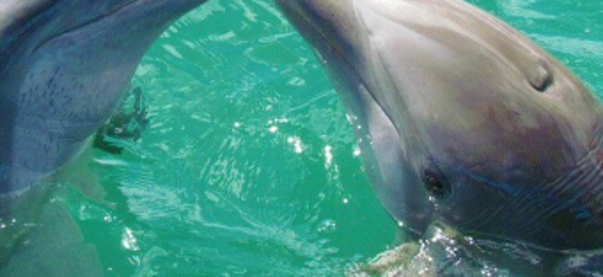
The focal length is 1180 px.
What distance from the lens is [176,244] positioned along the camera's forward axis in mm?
6872

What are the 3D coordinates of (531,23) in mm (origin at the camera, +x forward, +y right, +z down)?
(9117, 1746, -871)

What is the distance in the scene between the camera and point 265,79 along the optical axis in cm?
842

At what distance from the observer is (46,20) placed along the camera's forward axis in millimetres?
5549

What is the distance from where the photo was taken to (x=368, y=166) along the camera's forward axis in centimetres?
630

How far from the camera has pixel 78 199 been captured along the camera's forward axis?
678 cm

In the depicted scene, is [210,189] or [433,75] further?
[210,189]

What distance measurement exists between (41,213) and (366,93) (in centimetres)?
194

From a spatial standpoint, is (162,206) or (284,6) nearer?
(284,6)

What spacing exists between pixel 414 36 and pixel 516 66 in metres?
0.49

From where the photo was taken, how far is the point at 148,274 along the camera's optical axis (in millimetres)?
6626

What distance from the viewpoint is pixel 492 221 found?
5828 mm

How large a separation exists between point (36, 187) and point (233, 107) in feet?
6.44

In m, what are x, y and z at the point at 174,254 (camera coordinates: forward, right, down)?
(6.79, -0.73, 0.67)

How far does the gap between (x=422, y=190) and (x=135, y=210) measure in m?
1.95

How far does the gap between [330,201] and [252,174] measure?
554 millimetres

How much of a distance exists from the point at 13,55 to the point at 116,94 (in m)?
0.80

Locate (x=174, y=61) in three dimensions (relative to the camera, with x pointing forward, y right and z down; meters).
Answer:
(8.41, -0.90, -0.55)

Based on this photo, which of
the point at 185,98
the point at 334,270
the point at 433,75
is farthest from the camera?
the point at 185,98

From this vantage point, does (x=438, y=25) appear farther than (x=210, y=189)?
No

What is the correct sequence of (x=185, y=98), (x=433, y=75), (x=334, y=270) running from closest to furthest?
(x=433, y=75)
(x=334, y=270)
(x=185, y=98)

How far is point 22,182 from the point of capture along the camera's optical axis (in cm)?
628

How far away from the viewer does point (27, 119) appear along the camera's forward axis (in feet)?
19.5
